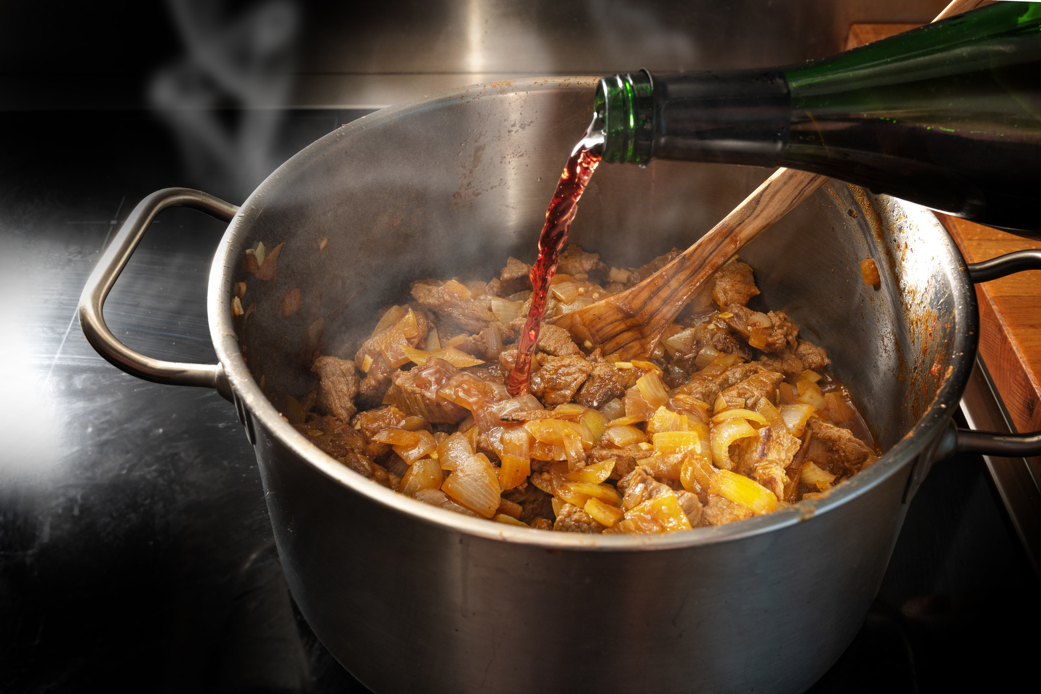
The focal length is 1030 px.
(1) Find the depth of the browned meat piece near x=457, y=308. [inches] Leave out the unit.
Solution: 15.5
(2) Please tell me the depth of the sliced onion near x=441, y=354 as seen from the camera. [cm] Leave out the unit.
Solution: 37.7
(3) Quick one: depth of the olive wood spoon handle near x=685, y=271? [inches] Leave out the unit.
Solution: 14.4
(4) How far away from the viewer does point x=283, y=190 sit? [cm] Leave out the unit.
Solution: 32.5
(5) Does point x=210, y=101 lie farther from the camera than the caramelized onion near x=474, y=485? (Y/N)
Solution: Y
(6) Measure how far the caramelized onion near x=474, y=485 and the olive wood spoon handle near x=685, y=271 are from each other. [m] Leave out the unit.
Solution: 0.115
